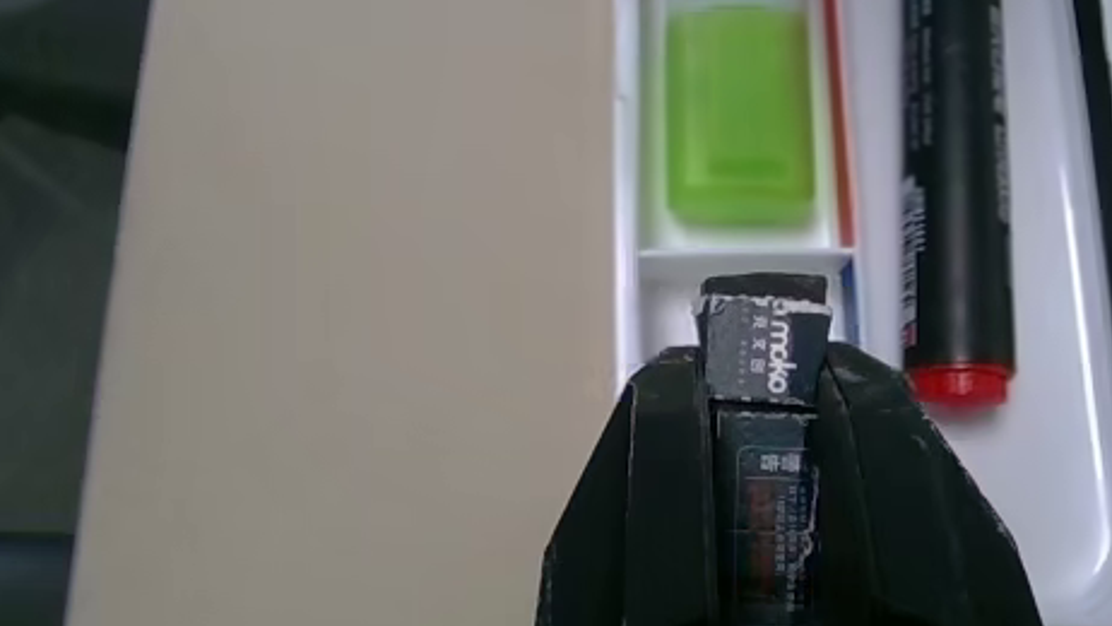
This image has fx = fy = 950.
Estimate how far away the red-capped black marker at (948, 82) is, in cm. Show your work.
Actual size ≈ 1.6 cm
Edges: (905, 83), (1003, 81)
Size in the image = √((1003 − 905)² + (83 − 81)²) = 98 px
Depth = focal length × actual size / size in the image = 950 × 1.6 / 98 = 15.5 cm
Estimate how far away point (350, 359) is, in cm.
15.3
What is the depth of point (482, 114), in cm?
16.4
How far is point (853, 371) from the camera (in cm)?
10.4
